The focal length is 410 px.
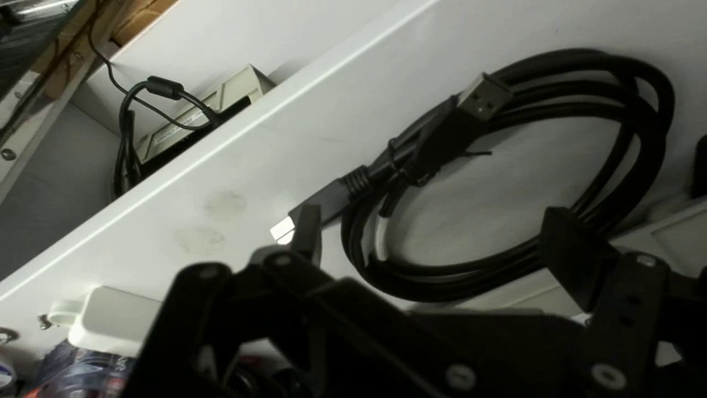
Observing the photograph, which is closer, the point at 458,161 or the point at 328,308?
the point at 328,308

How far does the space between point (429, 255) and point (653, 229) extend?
0.106 metres

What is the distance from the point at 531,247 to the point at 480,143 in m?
0.074

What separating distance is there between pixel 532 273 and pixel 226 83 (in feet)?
1.175

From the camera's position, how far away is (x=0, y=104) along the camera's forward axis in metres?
0.343

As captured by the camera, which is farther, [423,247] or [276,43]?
[276,43]

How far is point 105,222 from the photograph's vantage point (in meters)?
0.182

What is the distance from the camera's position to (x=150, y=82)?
396 mm

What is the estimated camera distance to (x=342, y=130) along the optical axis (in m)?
0.164

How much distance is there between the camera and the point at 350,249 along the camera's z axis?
0.651 feet

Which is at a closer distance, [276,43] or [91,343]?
[91,343]

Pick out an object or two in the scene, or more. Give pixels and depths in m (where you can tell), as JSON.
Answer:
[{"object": "top shelf", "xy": [270, 171], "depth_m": 0.173}, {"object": "black cable", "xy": [450, 130]}]

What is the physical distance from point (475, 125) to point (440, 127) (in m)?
0.012

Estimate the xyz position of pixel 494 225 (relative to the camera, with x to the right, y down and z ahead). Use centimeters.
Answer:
(7.7, 1.4, 22.4)

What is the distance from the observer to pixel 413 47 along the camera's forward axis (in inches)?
5.68

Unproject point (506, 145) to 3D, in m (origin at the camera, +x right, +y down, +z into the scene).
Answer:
(0.069, -0.025, 0.184)

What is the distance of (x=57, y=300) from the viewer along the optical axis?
0.684 ft

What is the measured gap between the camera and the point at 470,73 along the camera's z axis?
15.5 cm
